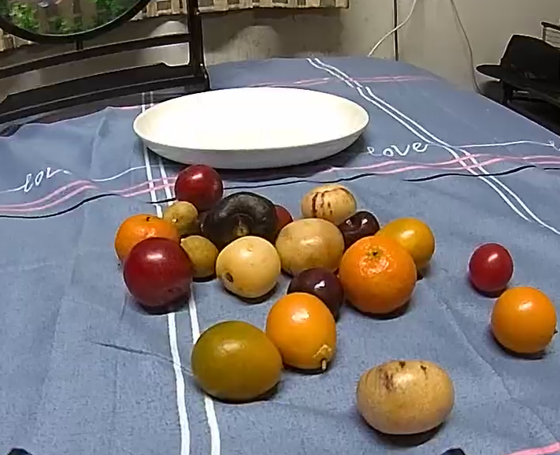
Query: Taking depth into account, what's the distance between pixel 335,27 and pixel 495,421 (mm)? A rough figure will do.
Result: 1360 mm.
Query: What's the range from the camera to pixel 495,421 (mm)? A rough figure will do.
Result: 196 mm.
Query: As seen in the photo, which lies farther from the camera: pixel 335,27 or pixel 336,139?
Result: Pixel 335,27.
